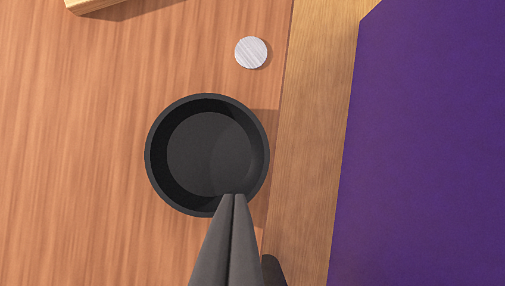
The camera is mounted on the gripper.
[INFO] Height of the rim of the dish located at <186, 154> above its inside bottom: 1.7 cm
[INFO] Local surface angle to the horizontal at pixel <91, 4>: 90°
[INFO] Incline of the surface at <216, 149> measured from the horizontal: 0°
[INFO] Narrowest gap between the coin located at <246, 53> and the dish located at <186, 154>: 3.2 cm
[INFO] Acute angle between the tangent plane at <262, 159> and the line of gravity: 19°
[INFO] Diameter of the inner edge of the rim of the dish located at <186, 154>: 7.8 cm
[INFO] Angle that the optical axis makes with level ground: 87°
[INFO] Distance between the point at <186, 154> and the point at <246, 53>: 8.7 cm
